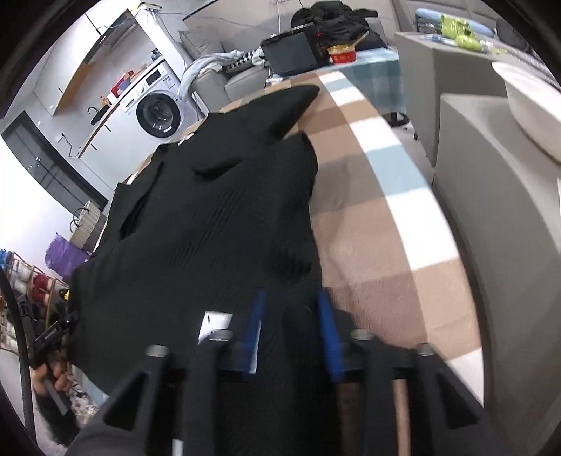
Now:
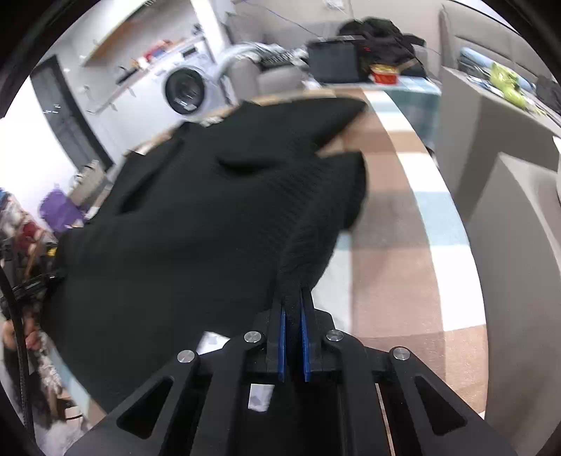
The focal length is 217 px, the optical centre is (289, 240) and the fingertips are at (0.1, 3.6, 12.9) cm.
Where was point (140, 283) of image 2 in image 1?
[150, 291]
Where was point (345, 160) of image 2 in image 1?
[292, 142]
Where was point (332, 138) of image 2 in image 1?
[293, 125]
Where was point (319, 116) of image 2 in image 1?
[276, 109]
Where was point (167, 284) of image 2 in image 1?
[171, 285]
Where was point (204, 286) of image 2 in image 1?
[201, 276]
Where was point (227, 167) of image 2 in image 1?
[203, 175]
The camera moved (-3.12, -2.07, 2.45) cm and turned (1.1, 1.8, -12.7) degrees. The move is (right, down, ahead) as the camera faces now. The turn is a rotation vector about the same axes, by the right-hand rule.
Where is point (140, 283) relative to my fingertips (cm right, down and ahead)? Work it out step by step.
In image 1: (150, 291)
Lens distortion: too large to triangulate
Depth ≈ 18.2 cm
Right of the camera ≈ -15.3 cm
Down from the camera ≈ 4.4 cm
Offset = (right, down, depth) − fingertips = (-15.3, 4.4, 18.2) − (0.1, 3.6, 12.9) = (-15.4, 0.8, 5.3) cm
Is that point where the fingertips would close? no
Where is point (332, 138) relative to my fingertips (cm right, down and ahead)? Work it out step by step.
In image 1: (293, 125)
Lens distortion: too large to triangulate
Depth ≈ 26.4 cm
Right of the camera ≈ 5.8 cm
Down from the camera ≈ -13.8 cm
Offset = (right, down, depth) − fingertips = (5.8, -13.8, 26.4) − (0.1, 3.6, 12.9) = (5.7, -17.4, 13.5) cm
Is that point where the fingertips would close? no
